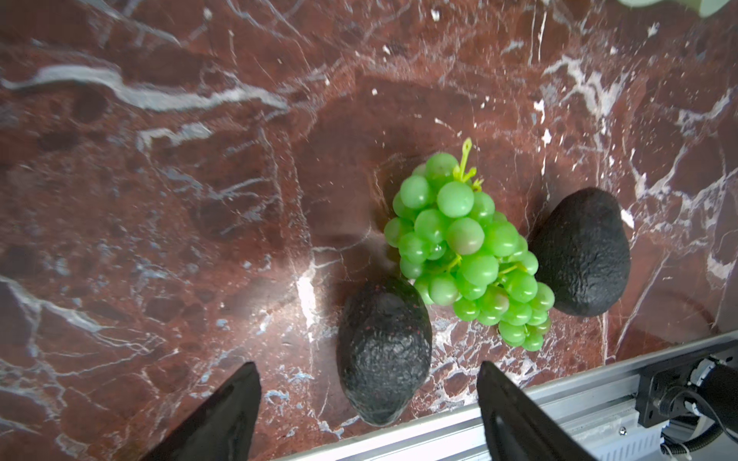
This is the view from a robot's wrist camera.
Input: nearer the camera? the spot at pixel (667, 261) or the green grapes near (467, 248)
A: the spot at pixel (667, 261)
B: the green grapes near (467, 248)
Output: B
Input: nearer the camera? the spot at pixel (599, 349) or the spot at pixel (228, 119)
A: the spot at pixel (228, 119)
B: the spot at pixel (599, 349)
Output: A
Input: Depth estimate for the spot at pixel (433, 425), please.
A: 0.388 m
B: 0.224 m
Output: B
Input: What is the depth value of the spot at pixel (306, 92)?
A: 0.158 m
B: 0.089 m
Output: A
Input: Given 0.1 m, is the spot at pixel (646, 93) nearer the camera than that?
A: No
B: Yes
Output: A
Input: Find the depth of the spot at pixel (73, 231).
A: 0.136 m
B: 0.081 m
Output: A
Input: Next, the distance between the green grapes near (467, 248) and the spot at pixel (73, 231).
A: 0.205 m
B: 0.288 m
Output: A
